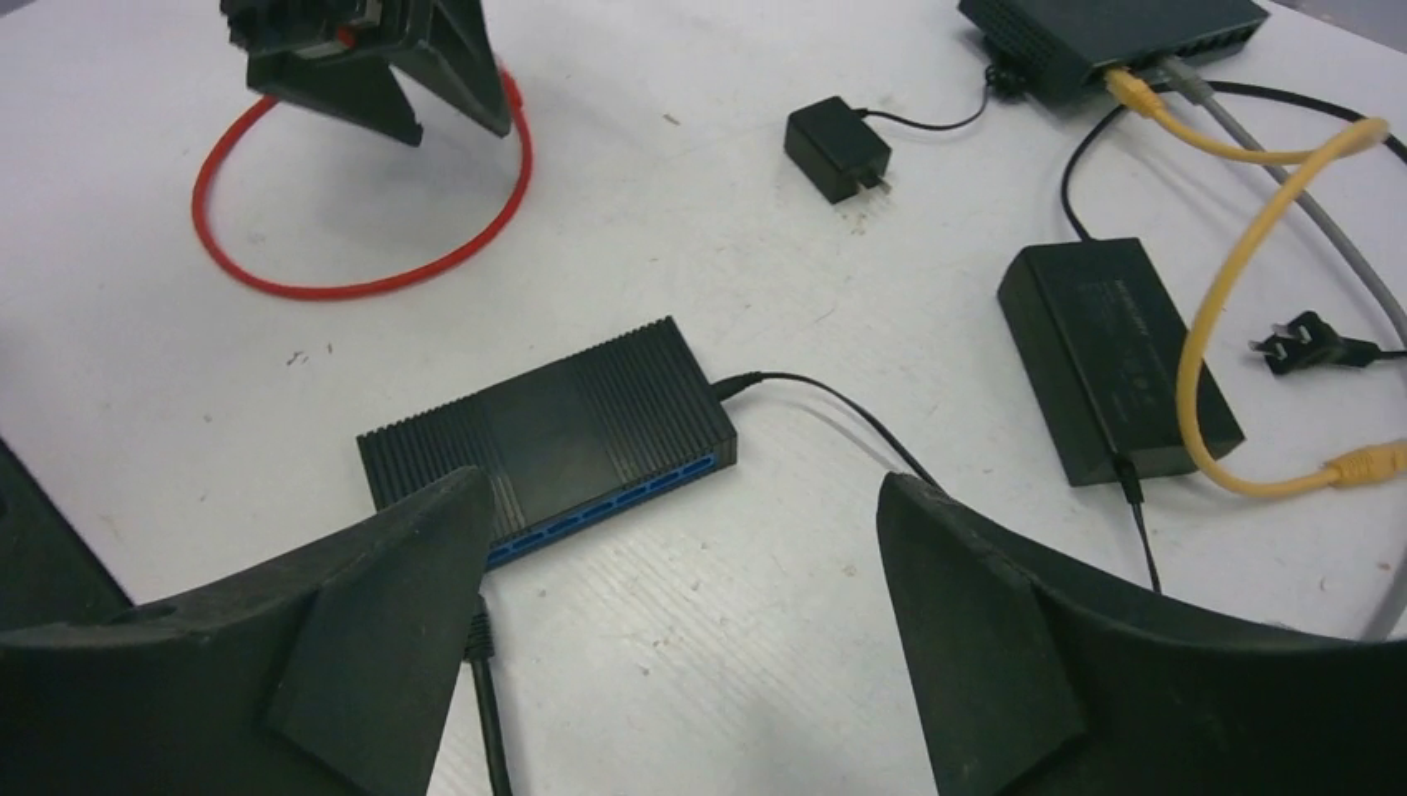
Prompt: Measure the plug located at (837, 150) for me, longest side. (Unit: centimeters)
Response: It measures roughly 5.6 centimeters.

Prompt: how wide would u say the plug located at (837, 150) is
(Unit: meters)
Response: About 0.039 meters across.

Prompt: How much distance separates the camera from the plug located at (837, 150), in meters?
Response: Approximately 0.368 meters.

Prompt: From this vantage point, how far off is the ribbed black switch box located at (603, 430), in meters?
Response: It's 0.290 meters away.

